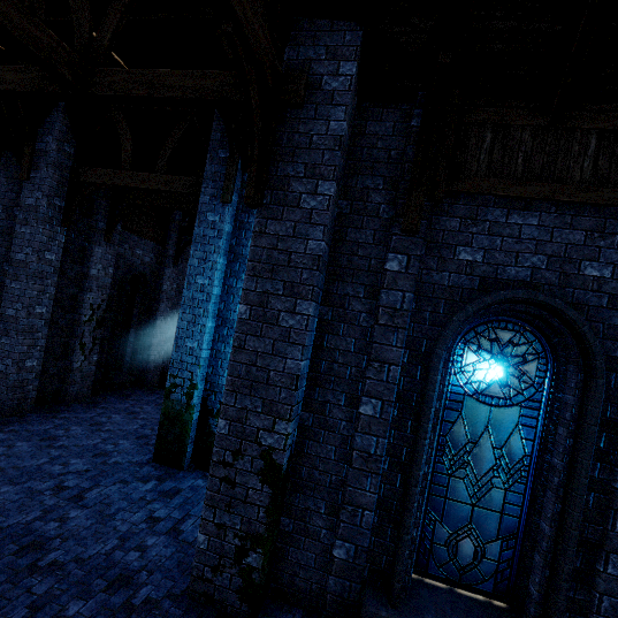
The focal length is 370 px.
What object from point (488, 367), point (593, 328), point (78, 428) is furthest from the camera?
point (78, 428)

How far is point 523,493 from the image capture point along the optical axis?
4.85 meters

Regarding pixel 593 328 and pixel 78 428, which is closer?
pixel 593 328

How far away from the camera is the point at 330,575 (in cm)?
481

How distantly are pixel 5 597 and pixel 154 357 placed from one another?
458 inches

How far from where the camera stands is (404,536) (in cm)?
447

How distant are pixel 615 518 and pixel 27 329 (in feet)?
40.8

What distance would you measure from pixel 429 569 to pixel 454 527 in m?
0.68

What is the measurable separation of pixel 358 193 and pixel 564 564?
16.7 ft

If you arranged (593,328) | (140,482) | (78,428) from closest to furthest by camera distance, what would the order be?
1. (593,328)
2. (140,482)
3. (78,428)

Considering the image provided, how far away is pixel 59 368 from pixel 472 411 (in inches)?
460

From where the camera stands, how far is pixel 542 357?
4.93m

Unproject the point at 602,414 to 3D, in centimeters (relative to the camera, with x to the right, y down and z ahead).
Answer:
(346, 126, 440)

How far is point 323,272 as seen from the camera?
505cm

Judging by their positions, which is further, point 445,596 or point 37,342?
point 37,342

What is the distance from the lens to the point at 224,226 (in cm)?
850

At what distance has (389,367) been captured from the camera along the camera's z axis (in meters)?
4.86

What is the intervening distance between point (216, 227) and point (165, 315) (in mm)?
8465

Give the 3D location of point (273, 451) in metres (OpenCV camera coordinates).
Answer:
(-0.46, 1.83, 4.64)

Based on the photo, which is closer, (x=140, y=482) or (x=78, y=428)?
(x=140, y=482)

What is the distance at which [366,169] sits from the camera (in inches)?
204

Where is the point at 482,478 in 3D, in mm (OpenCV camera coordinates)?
(2338, 2285, 4955)

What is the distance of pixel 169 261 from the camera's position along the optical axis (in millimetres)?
15363
